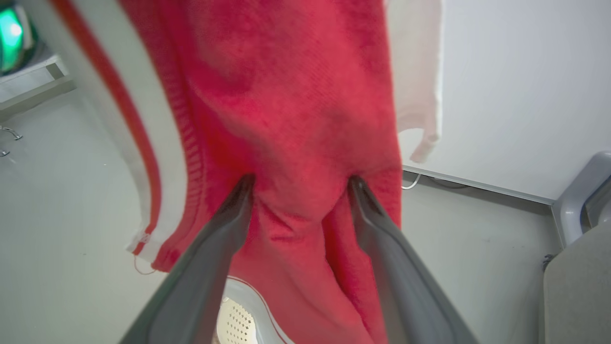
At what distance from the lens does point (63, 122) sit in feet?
4.745

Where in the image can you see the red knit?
[295, 119]

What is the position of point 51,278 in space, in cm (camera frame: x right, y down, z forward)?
(-74.9, 31.9, 64.6)

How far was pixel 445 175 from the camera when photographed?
2.122 feet

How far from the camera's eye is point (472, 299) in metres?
0.485

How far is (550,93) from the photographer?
42.2 cm

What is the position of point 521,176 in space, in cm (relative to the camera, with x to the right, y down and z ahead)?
(53.5, 1.3, 54.8)

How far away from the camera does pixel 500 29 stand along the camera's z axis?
40.2 cm

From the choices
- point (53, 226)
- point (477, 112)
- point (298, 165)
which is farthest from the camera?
point (53, 226)

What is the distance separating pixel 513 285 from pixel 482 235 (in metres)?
0.131

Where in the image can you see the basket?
(238,322)

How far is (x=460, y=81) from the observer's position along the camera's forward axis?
0.486 meters

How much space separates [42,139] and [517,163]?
2.221 meters

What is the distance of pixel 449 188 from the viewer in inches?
27.95

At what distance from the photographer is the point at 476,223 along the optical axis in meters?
0.614

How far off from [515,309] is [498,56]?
1.699 ft

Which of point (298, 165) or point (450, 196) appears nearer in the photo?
point (298, 165)

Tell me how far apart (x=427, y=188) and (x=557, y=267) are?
0.370 m

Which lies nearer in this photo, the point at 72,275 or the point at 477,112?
the point at 477,112
